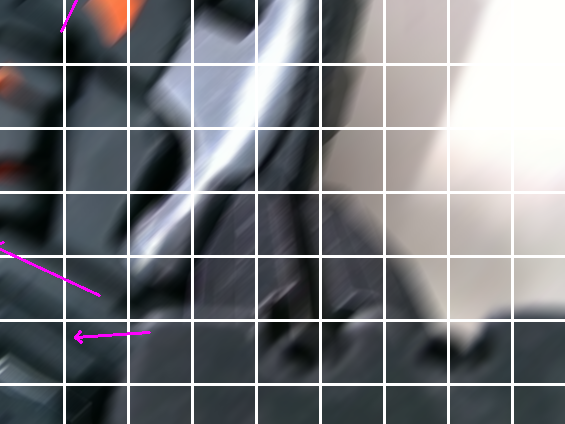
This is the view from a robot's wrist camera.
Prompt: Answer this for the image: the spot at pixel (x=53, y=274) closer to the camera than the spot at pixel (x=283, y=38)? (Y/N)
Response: N

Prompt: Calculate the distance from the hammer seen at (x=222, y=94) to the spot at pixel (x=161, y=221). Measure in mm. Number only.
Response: 33

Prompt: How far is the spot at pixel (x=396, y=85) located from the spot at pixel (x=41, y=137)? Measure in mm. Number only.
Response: 102

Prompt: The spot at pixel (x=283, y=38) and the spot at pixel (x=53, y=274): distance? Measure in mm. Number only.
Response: 81

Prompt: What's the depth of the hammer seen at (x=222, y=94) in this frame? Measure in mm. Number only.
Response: 98

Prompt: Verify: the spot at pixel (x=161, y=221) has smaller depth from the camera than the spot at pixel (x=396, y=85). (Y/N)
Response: Y

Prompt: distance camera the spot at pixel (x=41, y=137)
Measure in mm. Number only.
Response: 121

